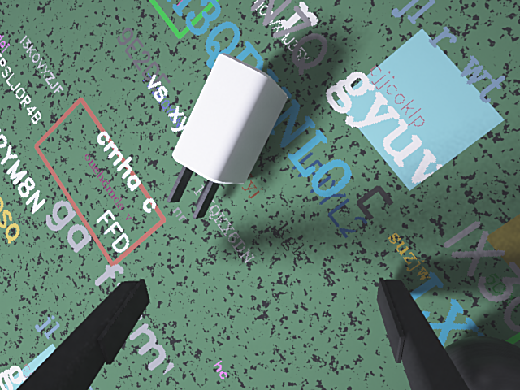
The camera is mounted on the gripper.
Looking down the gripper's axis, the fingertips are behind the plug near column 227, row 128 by 1.2 centimetres.
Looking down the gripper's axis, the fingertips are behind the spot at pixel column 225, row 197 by 3.3 centimetres.
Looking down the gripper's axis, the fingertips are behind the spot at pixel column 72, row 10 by 8.6 centimetres.
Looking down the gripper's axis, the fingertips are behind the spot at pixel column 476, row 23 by 3.7 centimetres.
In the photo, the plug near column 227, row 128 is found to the left of the gripper.
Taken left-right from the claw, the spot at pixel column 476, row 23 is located 8.1 centimetres to the right.
